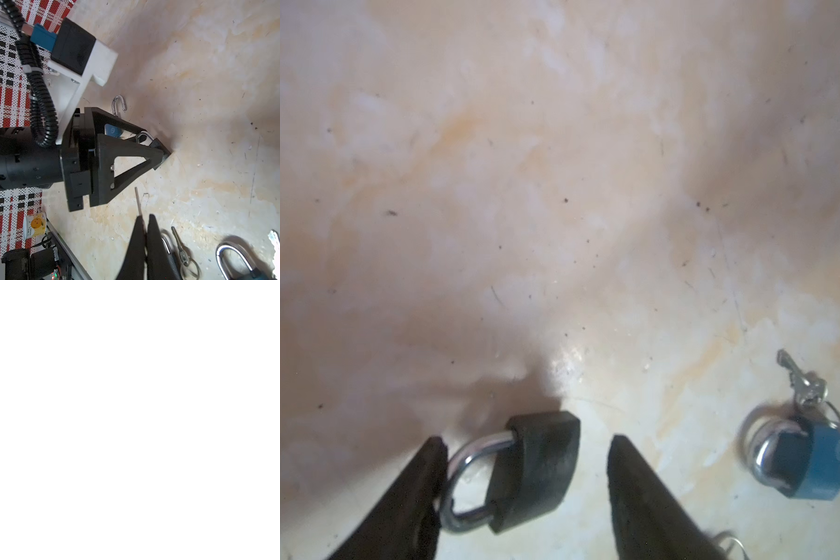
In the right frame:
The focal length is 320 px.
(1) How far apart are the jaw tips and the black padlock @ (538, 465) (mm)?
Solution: 7
